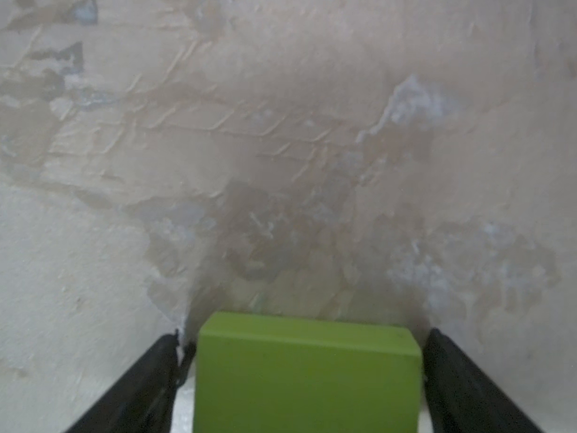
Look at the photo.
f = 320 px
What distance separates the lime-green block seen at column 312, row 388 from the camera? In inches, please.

~3.2 inches.

